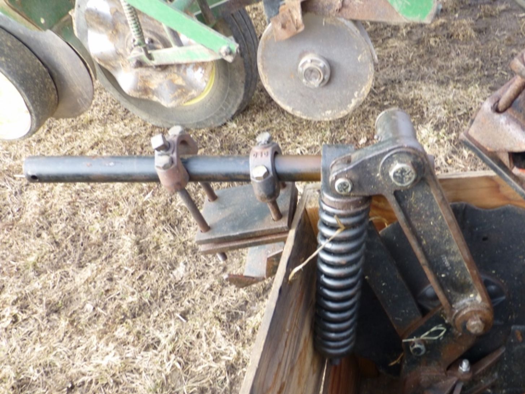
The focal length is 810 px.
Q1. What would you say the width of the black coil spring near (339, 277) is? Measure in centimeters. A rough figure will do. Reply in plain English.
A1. The span of the black coil spring near (339, 277) from edge to edge is 7 centimeters.

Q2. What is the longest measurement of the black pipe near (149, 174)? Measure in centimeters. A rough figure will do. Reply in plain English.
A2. The actual length of the black pipe near (149, 174) is close to 48 centimeters.

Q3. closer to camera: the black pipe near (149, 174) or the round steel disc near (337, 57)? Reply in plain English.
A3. Between the black pipe near (149, 174) and the round steel disc near (337, 57), the lens is nearest to the black pipe.

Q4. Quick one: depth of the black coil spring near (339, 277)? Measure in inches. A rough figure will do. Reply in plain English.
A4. Relative to the camera, the black coil spring near (339, 277) sits at a depth of 52 inches.

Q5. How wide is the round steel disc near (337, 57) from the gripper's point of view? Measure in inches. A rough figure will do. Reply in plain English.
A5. Side to side, the width of the round steel disc near (337, 57) is about 13 inches.

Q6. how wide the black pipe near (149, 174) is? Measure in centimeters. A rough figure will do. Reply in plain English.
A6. For the black pipe near (149, 174), the width is 4 centimeters.

